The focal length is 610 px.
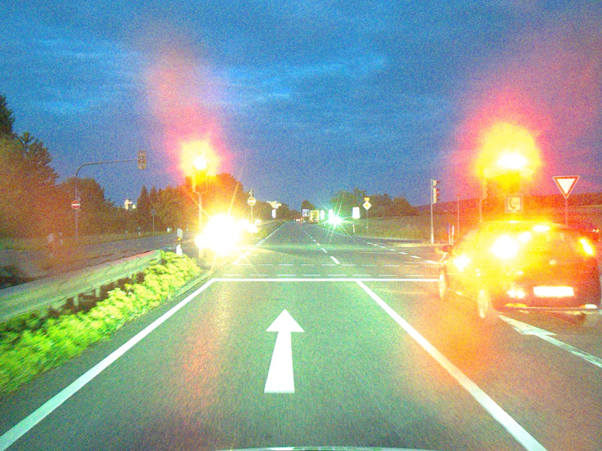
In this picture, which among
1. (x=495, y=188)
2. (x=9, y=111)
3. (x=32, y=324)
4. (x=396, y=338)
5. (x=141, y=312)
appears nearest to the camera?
(x=32, y=324)

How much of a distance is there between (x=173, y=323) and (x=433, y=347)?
368 cm

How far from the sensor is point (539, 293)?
331 inches

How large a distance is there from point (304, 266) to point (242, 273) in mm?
2842

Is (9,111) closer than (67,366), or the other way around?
(67,366)

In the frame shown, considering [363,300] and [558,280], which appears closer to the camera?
[558,280]

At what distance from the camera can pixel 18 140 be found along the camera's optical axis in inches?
1892

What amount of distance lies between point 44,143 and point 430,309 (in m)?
45.6

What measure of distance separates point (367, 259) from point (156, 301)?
1387 centimetres

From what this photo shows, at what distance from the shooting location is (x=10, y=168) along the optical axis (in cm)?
4085

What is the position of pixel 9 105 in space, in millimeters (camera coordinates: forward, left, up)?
(48088, 23045, 9063)

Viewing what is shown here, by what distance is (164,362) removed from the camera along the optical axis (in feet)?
20.7

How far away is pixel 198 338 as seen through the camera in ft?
25.0

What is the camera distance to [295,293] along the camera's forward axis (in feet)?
40.6

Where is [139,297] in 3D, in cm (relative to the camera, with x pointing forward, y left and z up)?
(965, 256, -108)

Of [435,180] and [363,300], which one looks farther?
[435,180]

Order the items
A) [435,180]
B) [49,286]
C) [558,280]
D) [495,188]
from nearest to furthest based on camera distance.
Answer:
1. [49,286]
2. [558,280]
3. [495,188]
4. [435,180]

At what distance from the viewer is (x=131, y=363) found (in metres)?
6.27

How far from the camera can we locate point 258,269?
710 inches

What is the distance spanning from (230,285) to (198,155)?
27.5 feet

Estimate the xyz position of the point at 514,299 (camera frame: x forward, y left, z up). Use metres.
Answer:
(8.55, -3.00, -1.00)

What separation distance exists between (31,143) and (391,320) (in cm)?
4596

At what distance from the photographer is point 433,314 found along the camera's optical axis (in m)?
9.71
